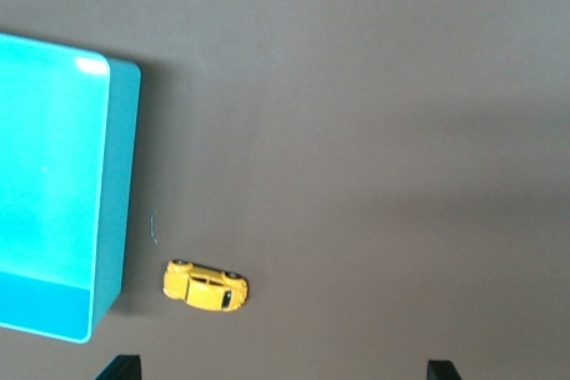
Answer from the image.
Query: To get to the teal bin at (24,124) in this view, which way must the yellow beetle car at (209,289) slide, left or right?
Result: left
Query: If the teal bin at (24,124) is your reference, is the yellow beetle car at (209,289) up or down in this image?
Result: down
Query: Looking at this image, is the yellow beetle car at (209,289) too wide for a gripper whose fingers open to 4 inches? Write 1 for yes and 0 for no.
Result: 0
